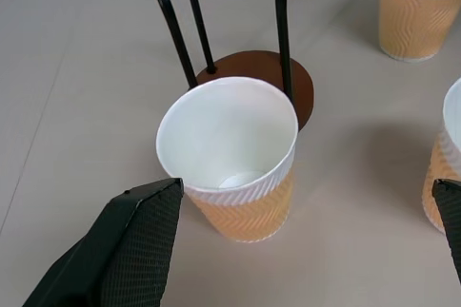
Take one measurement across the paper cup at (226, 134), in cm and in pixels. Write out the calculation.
Real size: about 8.9 cm
Edges: (189, 91), (289, 206)
Apparent size = sqrt((289 - 189)^2 + (206 - 91)^2) = 152 px
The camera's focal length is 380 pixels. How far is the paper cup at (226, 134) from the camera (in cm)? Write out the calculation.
Depth = focal length * real size / apparent size = 380 * 8.9 / 152 = 22.2 cm
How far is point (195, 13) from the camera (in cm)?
28.1
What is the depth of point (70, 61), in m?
0.37
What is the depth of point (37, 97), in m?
0.34
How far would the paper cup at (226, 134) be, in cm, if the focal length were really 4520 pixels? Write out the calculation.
Depth = focal length * real size / apparent size = 4520 * 8.9 / 152 = 264.7 cm
